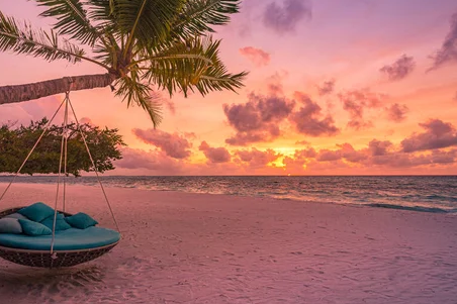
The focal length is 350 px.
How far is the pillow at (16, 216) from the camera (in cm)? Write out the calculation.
Edges: (2, 217), (28, 219)
Physical span: about 38.1 cm
Span in the image = sqrt((28 - 2)^2 + (219 - 217)^2) = 26 px
Depth = focal length * physical span / span in the image = 350 * 38.1 / 26 = 512.9 cm
